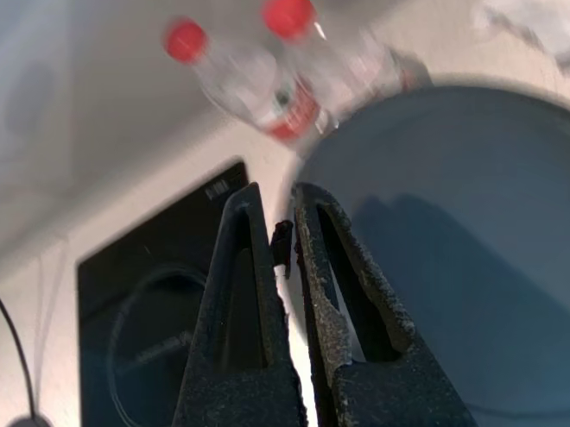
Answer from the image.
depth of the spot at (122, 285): 67.6 cm
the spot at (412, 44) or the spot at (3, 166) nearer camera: the spot at (412, 44)
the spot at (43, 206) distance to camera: 74.1 cm
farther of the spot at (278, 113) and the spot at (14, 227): the spot at (14, 227)
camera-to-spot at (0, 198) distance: 70.9 cm
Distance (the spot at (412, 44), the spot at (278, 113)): 16.0 cm
